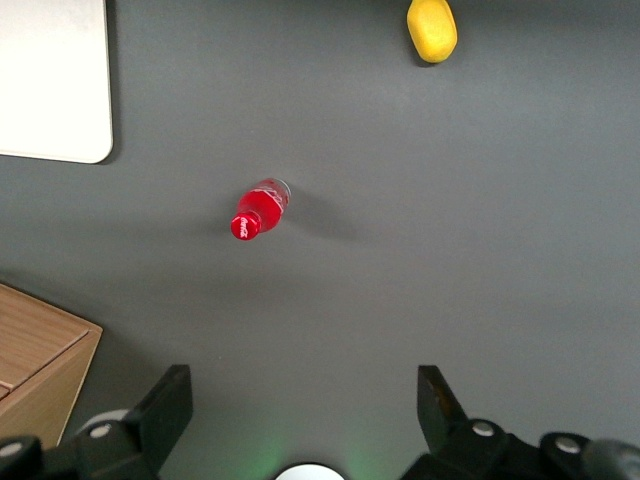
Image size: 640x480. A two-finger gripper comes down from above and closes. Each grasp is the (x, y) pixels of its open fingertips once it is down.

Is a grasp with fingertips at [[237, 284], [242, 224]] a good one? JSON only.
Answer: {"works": false, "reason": "finger_hits_object"}

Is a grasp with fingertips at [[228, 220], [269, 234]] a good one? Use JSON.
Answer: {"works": true}

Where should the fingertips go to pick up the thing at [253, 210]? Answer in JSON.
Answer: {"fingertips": [[252, 252], [254, 186]]}

